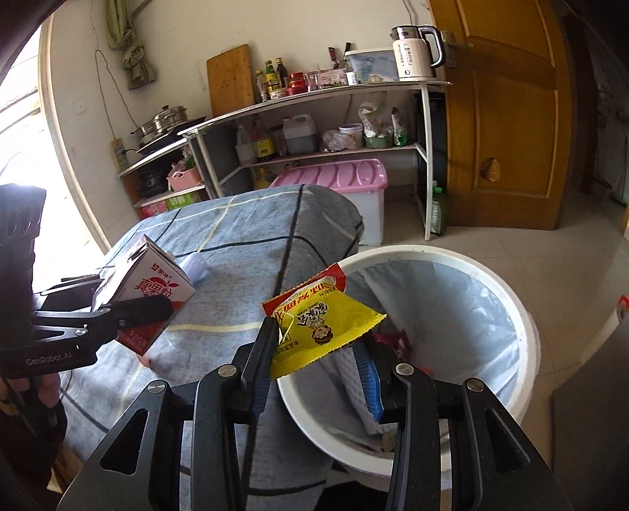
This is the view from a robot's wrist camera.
Operator: Which one's nearer, the spot at (164, 157) or the spot at (325, 285)?
Options: the spot at (325, 285) | the spot at (164, 157)
Robot: the spot at (325, 285)
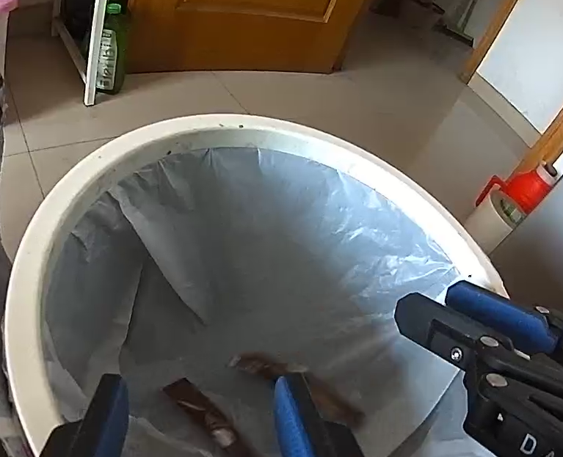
Operator: Which one's nearer, the spot at (506, 204) or the spot at (547, 31)?
Options: the spot at (506, 204) | the spot at (547, 31)
Robot: the spot at (506, 204)
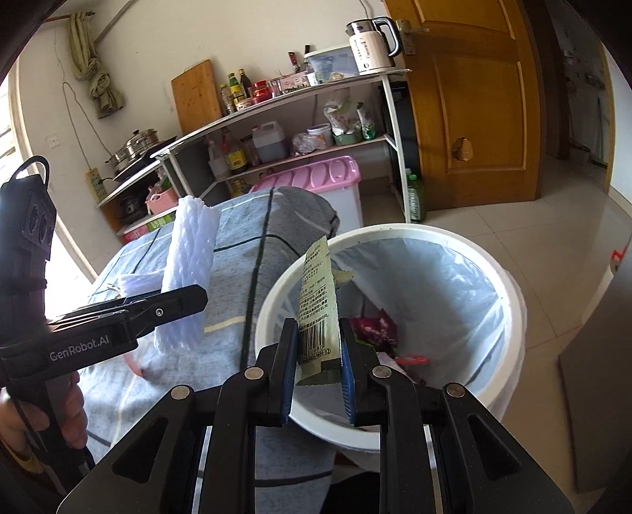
Operator: Which one's nearer, the spot at (271, 305) or the spot at (358, 384)?
Options: the spot at (271, 305) | the spot at (358, 384)
Robot: the spot at (358, 384)
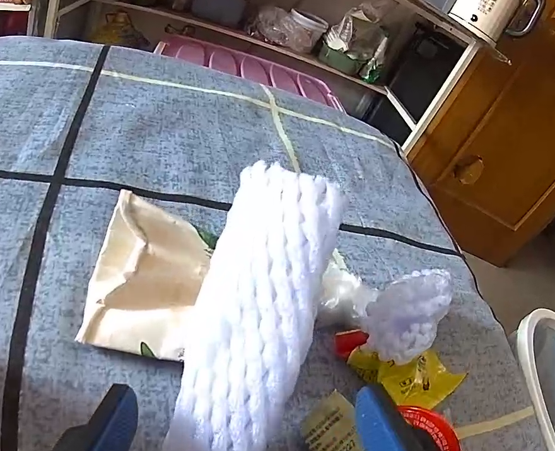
Operator: Which one's nearer, the spot at (548, 420) or the spot at (412, 329)?
Options: the spot at (412, 329) | the spot at (548, 420)
Robot: the spot at (412, 329)
